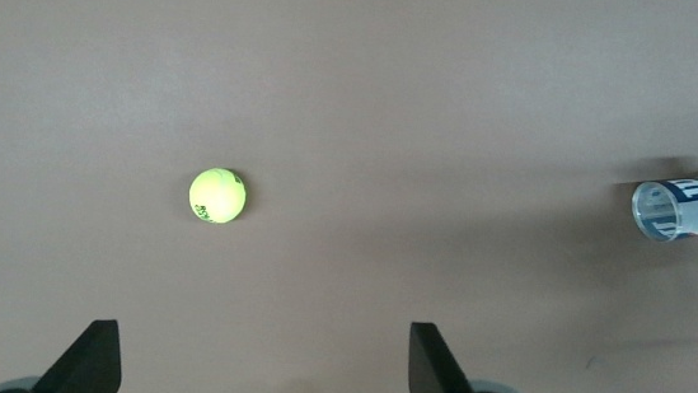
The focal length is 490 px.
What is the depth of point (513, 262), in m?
0.648
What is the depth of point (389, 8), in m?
0.627
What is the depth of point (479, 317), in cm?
65.4
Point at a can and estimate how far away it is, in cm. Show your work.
Position in the image: (663, 211)
Edges: (664, 181), (664, 241)
Span in the image = 241 − 181 = 60 px
Real span ≈ 7.3 cm
Depth = focal length × real span ÷ span in the image = 490 × 7.3 ÷ 60 = 59.6 cm
